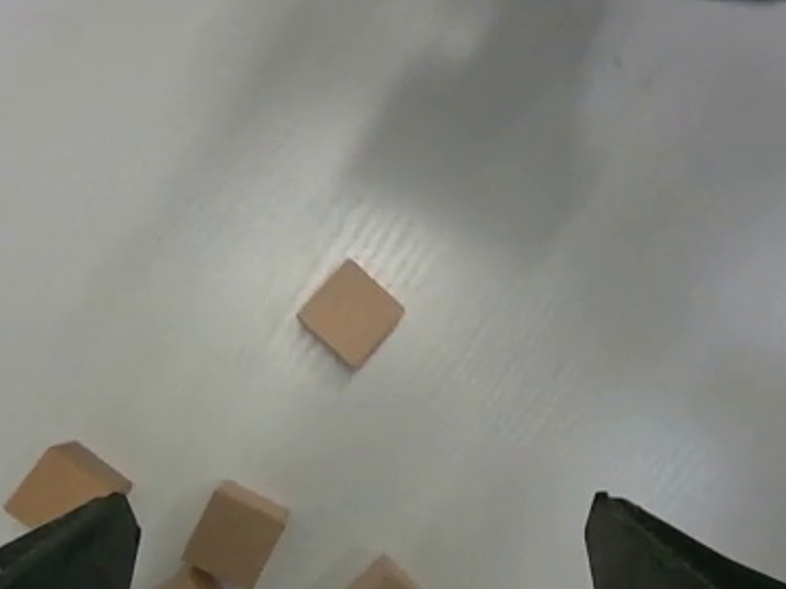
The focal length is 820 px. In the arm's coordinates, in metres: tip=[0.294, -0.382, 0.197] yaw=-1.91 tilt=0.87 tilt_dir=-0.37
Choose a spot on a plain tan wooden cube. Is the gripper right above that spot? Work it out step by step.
Plain tan wooden cube: pixel (66, 476)
Going straight down, the gripper lands at: (356, 460)
Gap right in the picture ≈ -0.107 m
Gap up in the picture ≈ -0.004 m
Picture right, in the arm's axes = (cos(yaw), sin(yaw)) = (cos(-1.91), sin(-1.91)) = (-0.333, -0.943)
Picture up, in the arm's axes = (-sin(yaw), cos(yaw)) = (0.943, -0.333)
Move = gap right · picture right + gap up · picture up = -0.107 · (-0.333, -0.943) + (-0.004) · (0.943, -0.333) = (0.032, 0.102) m
Goal = tip + move = (0.294, -0.382) + (0.032, 0.102) = (0.326, -0.280) m
Length of the move = √(0.032² + 0.102²) = 0.107 m
Lined up (within 0.02 m)? 0.107 ≥ 0.02, so no
